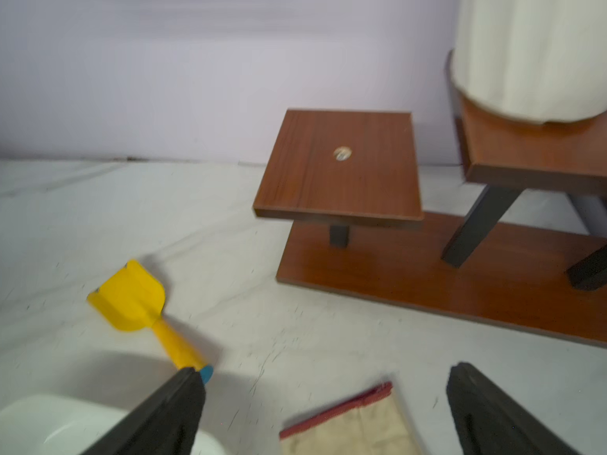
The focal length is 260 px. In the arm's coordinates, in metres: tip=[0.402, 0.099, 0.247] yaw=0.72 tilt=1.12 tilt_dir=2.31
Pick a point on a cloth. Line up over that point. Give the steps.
Cloth: pixel (359, 435)
Where the gripper would land: (333, 423)
Error right in the picture ~ 0.027 m
Error up in the picture ~ -0.009 m
Picture right, in the arm's axes = (cos(yaw), sin(yaw)) = (cos(0.72), sin(0.72)) = (0.752, 0.659)
Picture up, in the arm's axes = (-sin(yaw), cos(yaw)) = (-0.659, 0.752)
Move = error right * picture right + error up * picture up = 0.027 * (0.752, 0.659) + (-0.009) * (-0.659, 0.752) = (0.026, 0.011) m
New position = tip + move = (0.402, 0.099) + (0.026, 0.011) = (0.428, 0.110) m
Length of the move = sqrt(0.026**2 + 0.011**2) = 0.028 m
Lined up before the move (within 0.02 m)? 0.028 >= 0.02, so no
